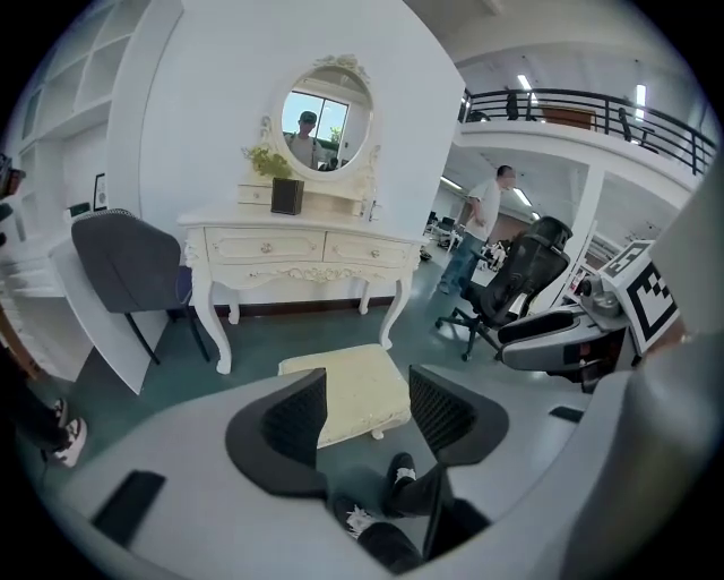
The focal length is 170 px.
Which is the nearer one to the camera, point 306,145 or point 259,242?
point 259,242

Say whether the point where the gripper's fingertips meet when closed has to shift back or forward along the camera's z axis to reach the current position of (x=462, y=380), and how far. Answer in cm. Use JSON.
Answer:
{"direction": "back", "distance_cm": 4.3}

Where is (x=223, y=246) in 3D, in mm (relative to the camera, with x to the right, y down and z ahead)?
(-449, -130, 443)

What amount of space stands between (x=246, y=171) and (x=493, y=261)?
6538mm

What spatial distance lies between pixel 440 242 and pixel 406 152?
16.050 ft

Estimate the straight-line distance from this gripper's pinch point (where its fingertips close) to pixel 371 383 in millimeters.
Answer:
422

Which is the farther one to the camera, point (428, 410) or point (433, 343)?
point (433, 343)

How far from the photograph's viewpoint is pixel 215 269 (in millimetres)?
466

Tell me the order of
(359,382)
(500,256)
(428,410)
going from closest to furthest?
(428,410)
(359,382)
(500,256)

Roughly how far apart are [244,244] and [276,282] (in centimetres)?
58.5

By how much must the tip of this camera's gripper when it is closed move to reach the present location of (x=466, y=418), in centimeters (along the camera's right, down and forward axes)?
(3.1, -0.4, -6.1)

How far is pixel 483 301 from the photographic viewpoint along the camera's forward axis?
1.068m

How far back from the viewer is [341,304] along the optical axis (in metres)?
1.328

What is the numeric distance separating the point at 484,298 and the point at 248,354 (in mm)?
1566

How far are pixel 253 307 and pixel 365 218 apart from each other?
0.928 m

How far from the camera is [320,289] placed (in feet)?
3.912

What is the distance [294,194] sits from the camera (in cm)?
50.2

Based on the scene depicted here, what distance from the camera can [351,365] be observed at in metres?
0.503

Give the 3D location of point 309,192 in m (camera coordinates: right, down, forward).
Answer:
(-0.267, -0.463, 0.741)

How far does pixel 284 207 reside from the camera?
521 millimetres

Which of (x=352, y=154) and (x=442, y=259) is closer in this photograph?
(x=352, y=154)

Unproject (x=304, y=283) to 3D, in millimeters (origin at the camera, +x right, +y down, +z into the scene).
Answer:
(-403, -23, 1115)

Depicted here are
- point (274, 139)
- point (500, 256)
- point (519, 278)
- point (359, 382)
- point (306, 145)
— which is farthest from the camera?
point (500, 256)

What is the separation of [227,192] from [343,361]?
926mm

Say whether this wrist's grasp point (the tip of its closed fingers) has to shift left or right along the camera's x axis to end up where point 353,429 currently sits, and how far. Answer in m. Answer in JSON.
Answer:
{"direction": "left", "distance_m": 0.035}

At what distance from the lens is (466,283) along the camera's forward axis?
50.10 inches

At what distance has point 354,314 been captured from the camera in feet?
4.434
